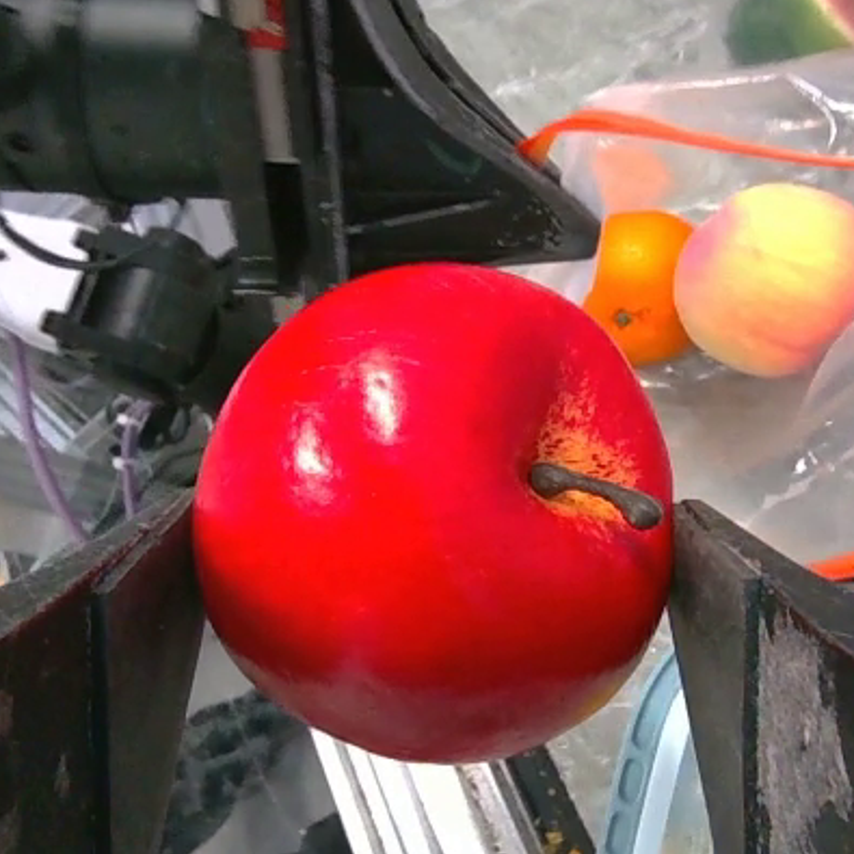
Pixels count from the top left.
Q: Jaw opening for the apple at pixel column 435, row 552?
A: about 0.069m
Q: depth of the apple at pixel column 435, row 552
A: about 0.109m
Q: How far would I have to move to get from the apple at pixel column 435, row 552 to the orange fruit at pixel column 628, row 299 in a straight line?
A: about 0.303m
